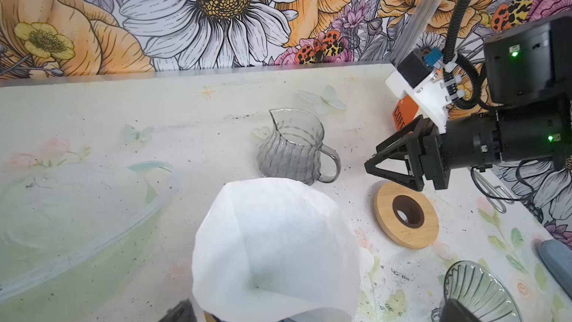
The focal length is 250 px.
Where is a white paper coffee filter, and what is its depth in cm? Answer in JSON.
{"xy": [275, 254], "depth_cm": 21.2}
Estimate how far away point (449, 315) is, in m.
0.091
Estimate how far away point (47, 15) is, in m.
0.374
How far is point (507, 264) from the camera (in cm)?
47.5
